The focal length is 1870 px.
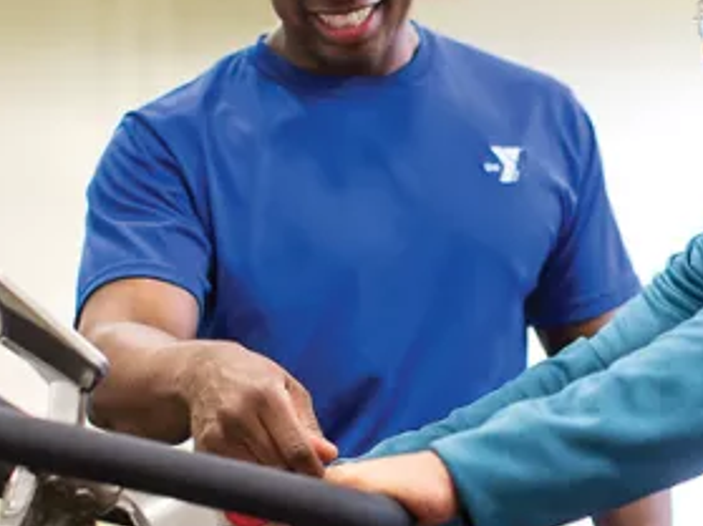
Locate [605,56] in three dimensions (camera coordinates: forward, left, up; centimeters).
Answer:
(1127, -153, 125)

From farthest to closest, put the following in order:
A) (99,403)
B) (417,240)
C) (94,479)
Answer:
(417,240) > (99,403) > (94,479)

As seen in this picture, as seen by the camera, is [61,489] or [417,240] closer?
[61,489]

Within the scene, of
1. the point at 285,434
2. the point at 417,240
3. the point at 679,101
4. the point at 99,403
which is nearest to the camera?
the point at 285,434

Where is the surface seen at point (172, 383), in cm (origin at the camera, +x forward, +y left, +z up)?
(161, 15, -10)

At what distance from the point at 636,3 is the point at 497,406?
9.93 m

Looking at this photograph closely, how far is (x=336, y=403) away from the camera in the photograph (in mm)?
2169

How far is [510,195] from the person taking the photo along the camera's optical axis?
2.28 metres

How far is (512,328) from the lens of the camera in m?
2.28

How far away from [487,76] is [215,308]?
470 mm

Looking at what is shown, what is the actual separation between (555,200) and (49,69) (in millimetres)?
9411

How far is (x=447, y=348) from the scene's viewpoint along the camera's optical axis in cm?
220

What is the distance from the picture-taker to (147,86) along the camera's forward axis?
1147 cm

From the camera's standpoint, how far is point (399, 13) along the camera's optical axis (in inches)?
90.3

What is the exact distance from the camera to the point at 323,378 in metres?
2.16

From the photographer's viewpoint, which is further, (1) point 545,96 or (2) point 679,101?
(2) point 679,101

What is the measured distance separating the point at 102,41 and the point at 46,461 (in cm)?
1051

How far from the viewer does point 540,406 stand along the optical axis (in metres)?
1.34

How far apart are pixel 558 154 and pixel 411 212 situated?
0.24 m

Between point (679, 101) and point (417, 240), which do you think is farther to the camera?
point (679, 101)

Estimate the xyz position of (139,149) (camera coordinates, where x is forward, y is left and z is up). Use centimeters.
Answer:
(227, 25, 13)

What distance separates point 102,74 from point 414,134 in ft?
30.8

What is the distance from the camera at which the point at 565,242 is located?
7.73ft
